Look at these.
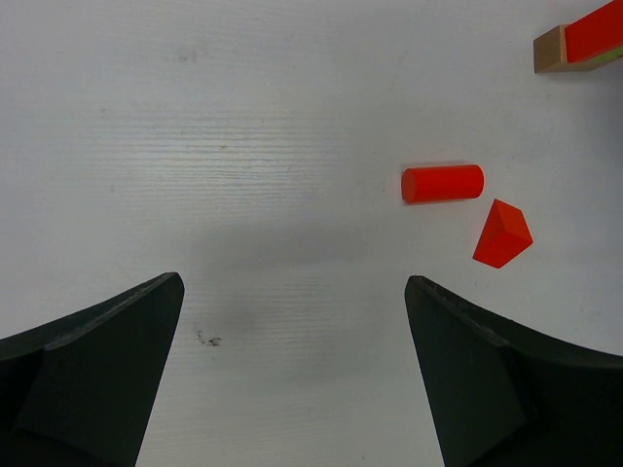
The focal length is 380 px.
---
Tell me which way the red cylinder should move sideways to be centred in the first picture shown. left
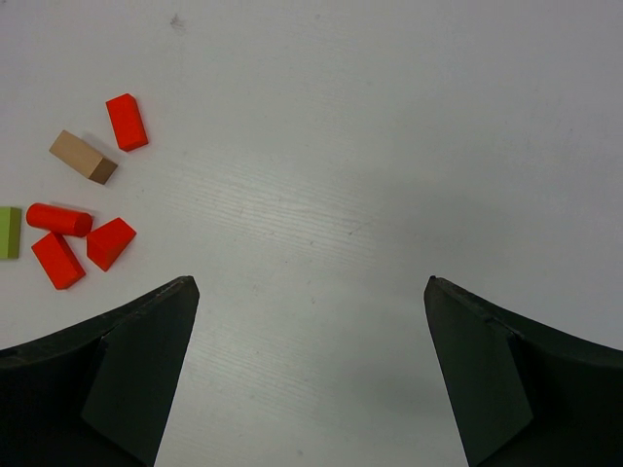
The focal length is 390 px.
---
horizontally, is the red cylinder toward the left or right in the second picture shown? left
